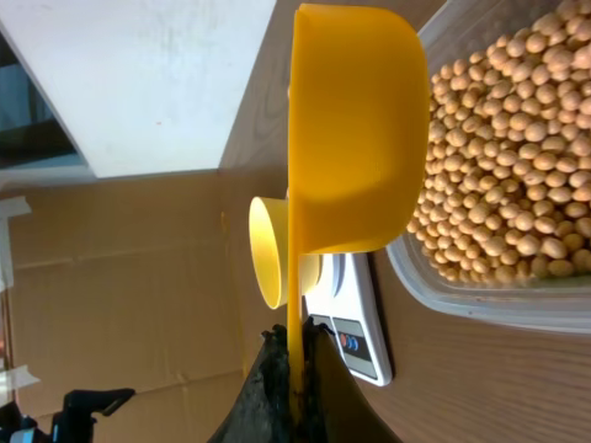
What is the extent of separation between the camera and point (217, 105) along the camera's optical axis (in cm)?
80.9

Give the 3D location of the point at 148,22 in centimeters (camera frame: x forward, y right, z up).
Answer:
(53.5, -20.1, 27.1)

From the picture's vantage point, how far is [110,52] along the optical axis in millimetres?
588

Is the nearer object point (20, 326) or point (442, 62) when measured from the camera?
point (442, 62)

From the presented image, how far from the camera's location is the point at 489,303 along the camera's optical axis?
14.7 centimetres

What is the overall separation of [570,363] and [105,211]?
1146mm

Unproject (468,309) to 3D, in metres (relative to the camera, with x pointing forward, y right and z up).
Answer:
(0.155, 0.067, -0.034)

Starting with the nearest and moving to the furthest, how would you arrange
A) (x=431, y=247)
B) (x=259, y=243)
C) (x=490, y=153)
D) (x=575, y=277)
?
(x=575, y=277)
(x=490, y=153)
(x=431, y=247)
(x=259, y=243)

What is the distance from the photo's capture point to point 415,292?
0.188 metres

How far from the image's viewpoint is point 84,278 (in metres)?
1.075

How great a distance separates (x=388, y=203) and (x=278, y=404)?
0.166 feet

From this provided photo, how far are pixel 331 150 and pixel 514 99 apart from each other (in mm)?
100

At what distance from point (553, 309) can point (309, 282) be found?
0.284 meters

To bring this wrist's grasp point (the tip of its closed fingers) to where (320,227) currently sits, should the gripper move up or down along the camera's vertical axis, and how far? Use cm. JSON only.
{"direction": "up", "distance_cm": 3.3}

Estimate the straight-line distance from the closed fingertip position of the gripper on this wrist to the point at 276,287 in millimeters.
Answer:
356

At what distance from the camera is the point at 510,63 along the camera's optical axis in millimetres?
151

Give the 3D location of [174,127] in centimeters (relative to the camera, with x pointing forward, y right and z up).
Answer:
(88.3, -27.1, 21.0)

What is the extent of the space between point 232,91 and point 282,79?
9.43 inches

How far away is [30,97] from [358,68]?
0.954 metres

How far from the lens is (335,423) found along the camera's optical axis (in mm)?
59

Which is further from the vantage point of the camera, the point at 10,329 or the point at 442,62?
the point at 10,329

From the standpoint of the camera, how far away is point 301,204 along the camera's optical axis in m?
0.089

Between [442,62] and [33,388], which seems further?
[33,388]

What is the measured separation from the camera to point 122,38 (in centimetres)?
56.0

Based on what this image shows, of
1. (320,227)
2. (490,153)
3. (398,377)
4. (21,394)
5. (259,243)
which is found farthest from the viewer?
(21,394)

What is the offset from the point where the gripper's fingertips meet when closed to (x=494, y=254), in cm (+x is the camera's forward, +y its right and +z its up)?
(6.5, 8.1, 2.1)

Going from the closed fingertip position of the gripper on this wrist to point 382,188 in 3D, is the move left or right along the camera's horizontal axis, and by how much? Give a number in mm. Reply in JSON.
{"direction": "right", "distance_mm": 23}
